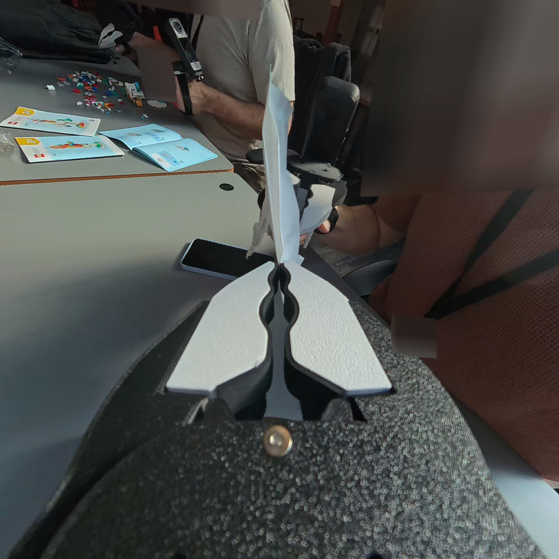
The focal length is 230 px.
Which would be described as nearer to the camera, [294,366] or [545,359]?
[294,366]

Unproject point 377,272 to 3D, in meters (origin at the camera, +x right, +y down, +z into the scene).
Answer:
(0.276, -0.020, 0.663)

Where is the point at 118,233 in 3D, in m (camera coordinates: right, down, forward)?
(-0.272, -0.079, 0.397)

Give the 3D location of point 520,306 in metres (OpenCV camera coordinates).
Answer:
(0.258, 0.029, 0.252)

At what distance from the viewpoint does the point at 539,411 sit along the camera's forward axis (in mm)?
259

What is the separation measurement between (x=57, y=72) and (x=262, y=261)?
1.109 m

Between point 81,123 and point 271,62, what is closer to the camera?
point 81,123

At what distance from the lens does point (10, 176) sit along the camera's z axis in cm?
42.9

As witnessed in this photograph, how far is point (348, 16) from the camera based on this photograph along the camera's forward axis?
445.2cm

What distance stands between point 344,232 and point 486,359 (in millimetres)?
299

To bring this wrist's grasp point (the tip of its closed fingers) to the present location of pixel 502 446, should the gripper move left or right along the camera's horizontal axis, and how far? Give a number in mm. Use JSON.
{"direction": "right", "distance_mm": 282}

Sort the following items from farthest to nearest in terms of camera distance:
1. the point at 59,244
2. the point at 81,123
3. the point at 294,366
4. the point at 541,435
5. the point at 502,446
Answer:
1. the point at 81,123
2. the point at 59,244
3. the point at 502,446
4. the point at 541,435
5. the point at 294,366

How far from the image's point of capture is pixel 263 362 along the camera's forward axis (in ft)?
0.234

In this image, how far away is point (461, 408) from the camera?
32.0 cm

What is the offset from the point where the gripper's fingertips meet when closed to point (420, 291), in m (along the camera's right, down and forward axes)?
(0.217, 0.027, 0.216)

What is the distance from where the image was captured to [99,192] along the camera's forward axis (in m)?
0.457

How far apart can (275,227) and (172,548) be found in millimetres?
116

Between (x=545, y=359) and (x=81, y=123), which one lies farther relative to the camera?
(x=81, y=123)

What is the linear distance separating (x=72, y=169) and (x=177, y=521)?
0.662m

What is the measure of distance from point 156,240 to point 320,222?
0.307m

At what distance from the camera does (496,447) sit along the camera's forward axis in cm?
29.4

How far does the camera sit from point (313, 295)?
0.323 ft

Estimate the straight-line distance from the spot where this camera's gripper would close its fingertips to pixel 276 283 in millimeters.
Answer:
25

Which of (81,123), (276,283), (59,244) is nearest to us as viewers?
(276,283)

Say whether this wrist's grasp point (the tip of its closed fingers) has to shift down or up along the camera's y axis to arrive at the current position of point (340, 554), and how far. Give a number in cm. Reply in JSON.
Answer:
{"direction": "down", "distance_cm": 5.2}

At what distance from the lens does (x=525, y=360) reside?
0.836 feet

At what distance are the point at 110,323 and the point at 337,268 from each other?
4.818 feet
